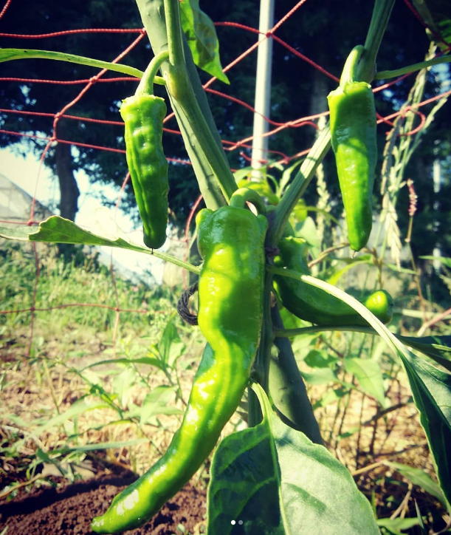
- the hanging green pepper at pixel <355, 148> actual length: 8 centimetres.
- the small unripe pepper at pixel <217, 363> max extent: 13 centimetres.
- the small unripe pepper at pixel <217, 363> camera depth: 19 centimetres.
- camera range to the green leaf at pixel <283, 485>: 18 centimetres.
